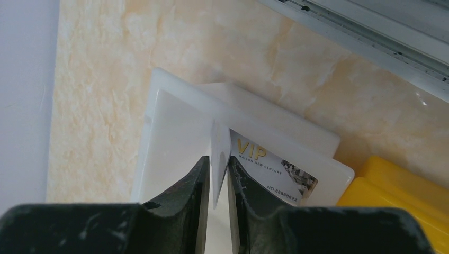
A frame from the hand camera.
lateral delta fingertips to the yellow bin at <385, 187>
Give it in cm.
My estimate is 7.8 cm right.
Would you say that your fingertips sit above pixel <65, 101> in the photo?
No.
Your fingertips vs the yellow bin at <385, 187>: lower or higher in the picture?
In the picture, the fingertips appear higher than the yellow bin at <385, 187>.
